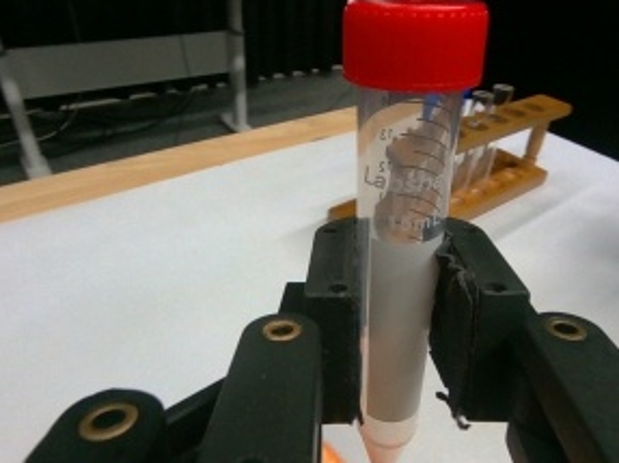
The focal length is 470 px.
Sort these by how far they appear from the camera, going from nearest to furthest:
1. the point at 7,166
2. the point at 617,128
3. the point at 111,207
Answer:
1. the point at 111,207
2. the point at 617,128
3. the point at 7,166

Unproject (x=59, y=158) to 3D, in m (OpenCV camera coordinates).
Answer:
(-0.869, -0.256, 1.713)

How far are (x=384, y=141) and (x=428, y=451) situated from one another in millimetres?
209

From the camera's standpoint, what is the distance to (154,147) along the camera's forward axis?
6.004 feet

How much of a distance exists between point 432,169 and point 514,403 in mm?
42

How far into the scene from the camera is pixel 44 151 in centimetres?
174.3

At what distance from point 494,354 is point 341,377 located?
2.6 cm

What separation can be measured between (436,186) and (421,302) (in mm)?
24

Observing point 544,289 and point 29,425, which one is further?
point 544,289

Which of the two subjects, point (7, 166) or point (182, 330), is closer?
point (182, 330)

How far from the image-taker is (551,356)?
2.44 inches

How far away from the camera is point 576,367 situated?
60mm

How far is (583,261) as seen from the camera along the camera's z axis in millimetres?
368

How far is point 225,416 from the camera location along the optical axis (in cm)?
5.5

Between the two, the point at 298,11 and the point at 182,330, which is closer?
the point at 182,330

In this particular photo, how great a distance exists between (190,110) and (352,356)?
2.19m

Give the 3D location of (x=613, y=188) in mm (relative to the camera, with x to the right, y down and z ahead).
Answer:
(328, -47, 475)

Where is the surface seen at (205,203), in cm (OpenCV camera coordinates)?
(-8.8, -2.4, 41.5)

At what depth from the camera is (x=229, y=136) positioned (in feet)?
1.87

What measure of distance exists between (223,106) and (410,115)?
2.23 m

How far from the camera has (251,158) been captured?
1.596ft

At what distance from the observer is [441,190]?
3.19 inches

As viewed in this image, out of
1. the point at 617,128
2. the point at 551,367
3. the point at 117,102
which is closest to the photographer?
the point at 551,367
